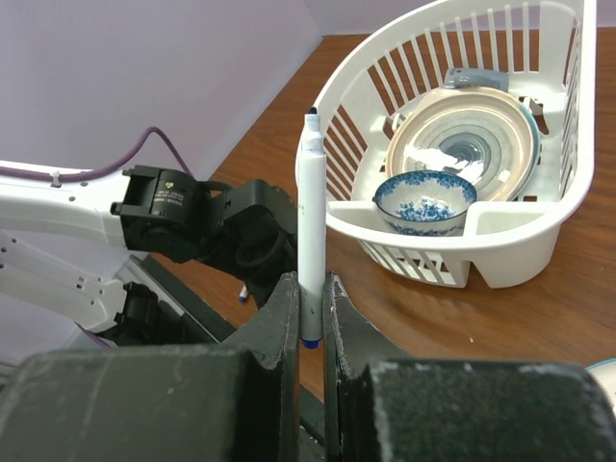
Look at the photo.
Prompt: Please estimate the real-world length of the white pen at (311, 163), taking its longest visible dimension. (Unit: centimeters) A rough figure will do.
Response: 8 centimeters.

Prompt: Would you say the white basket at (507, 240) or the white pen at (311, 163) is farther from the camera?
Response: The white basket.

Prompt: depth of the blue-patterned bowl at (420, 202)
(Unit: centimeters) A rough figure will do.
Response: 51 centimeters.

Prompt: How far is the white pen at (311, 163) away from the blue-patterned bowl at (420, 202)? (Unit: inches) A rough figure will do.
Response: 16 inches.

